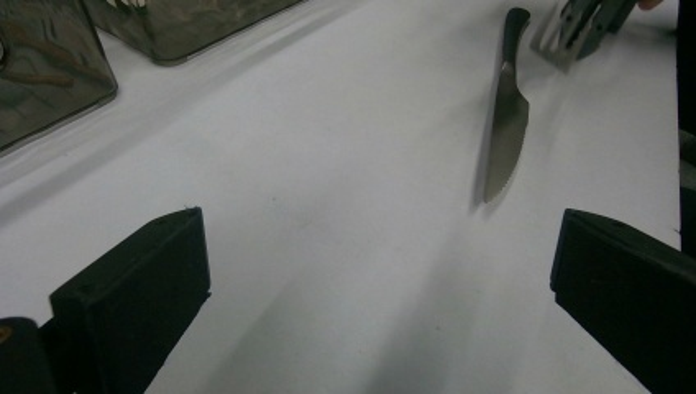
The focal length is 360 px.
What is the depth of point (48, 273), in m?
0.12
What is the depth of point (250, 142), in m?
0.17
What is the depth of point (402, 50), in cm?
24.0
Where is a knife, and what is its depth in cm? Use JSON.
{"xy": [511, 107], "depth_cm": 21.1}
